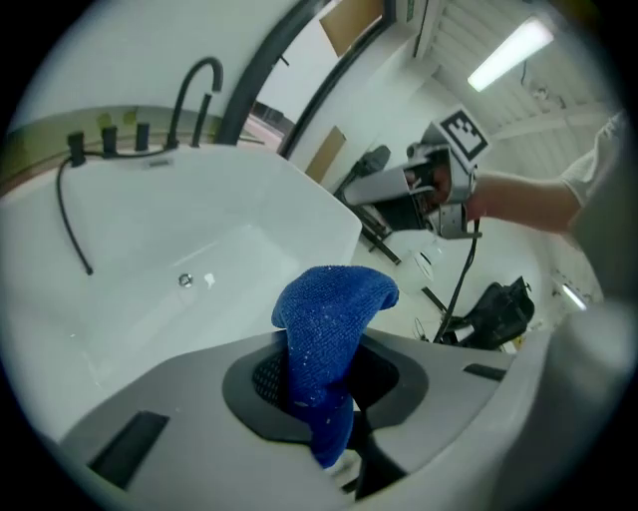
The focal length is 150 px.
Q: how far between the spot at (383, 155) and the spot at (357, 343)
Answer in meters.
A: 2.371 meters
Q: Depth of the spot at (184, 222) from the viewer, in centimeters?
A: 46.9 centimeters
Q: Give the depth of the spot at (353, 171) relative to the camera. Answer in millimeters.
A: 1675 millimeters
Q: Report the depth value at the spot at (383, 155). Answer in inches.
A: 69.1 inches
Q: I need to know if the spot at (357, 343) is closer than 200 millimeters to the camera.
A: yes
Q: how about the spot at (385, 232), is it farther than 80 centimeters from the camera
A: yes
